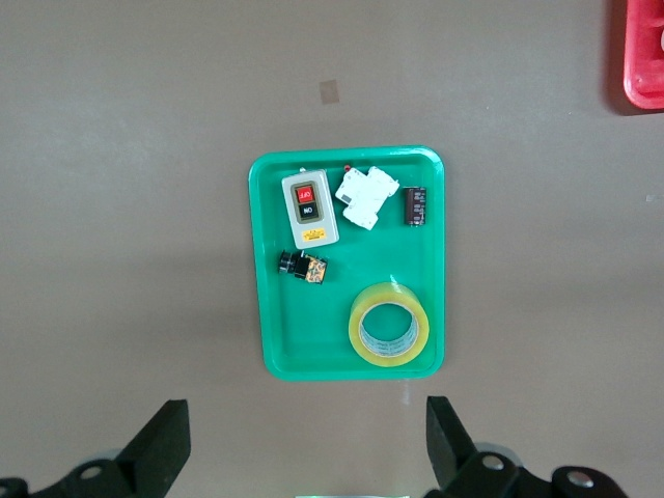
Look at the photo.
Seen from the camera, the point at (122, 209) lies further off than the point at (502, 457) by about 485 millimetres.
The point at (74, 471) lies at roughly 104 millimetres from the camera.
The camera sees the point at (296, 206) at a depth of 524 millimetres.
